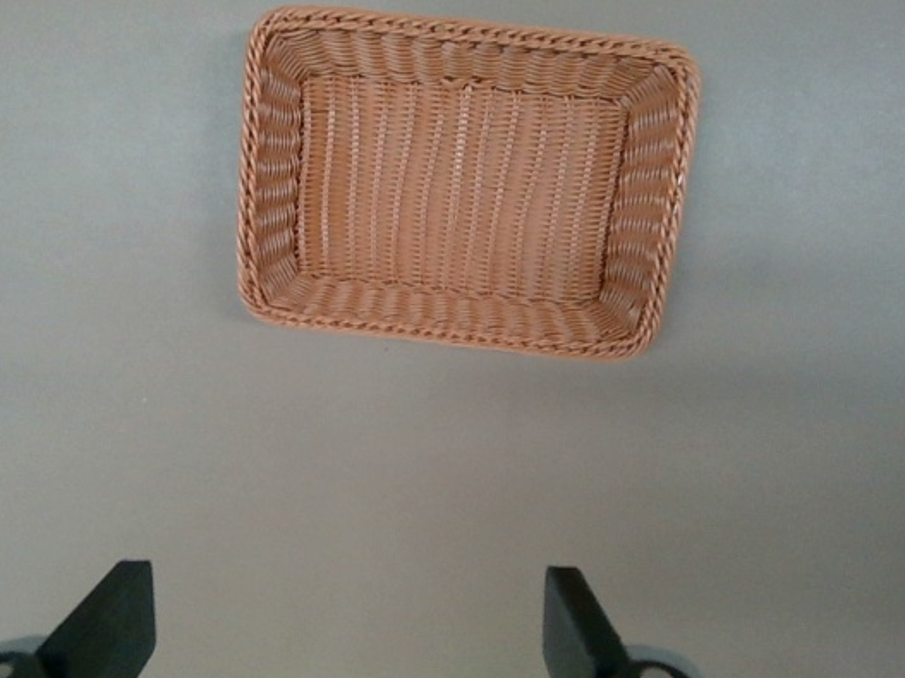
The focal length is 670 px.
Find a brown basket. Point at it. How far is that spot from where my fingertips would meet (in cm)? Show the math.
Where the fingertips would meet: pixel (349, 602), depth ≈ 16.4 cm
Brown basket: pixel (474, 31), depth ≈ 49.4 cm
Ahead = object depth − fingertip depth = 49.4 − 16.4 = 33.0 cm
Right of the fingertips ≈ 7.2 cm
Down from the fingertips ≈ -30.0 cm
Distance = √(ahead² + right² + down²) = √(33.0² + 7.2² + (-30.0)²) = 45.2 cm
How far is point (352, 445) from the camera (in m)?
0.64
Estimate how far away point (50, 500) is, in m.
0.67
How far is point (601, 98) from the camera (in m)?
0.55
